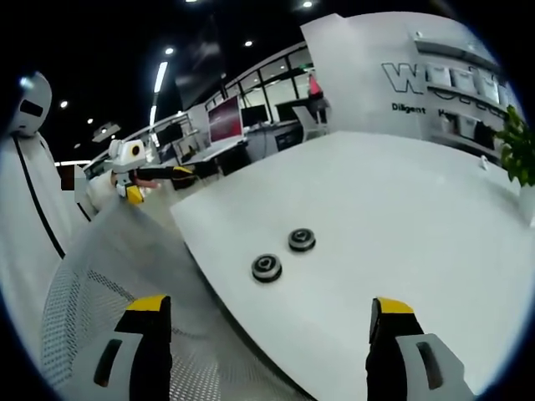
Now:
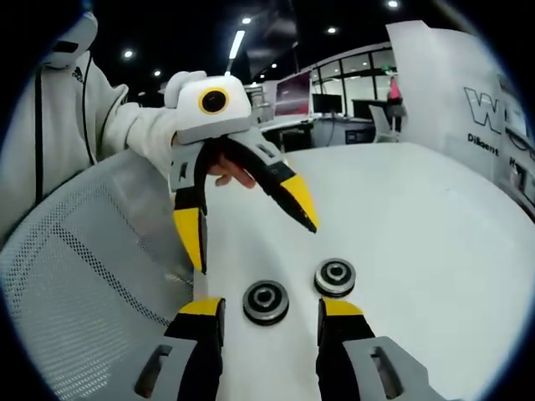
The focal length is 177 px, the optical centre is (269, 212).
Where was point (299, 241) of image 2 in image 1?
[270, 230]
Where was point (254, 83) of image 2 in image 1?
[179, 112]
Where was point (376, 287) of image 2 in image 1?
[331, 237]
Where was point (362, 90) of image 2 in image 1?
[283, 93]
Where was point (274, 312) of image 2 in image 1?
[274, 269]
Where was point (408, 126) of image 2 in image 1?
[332, 115]
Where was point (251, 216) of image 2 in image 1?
[227, 227]
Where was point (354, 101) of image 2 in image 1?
[277, 106]
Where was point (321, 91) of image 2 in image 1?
[245, 105]
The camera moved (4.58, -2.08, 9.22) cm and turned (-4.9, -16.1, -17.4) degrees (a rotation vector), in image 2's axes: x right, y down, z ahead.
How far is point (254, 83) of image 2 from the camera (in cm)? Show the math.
In image 1: (179, 112)
Lens distortion: too large to triangulate
Depth by eye ~ 422.7 cm
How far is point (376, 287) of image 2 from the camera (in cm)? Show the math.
In image 1: (331, 237)
Lens distortion: too large to triangulate
Depth by eye ~ 14.8 cm
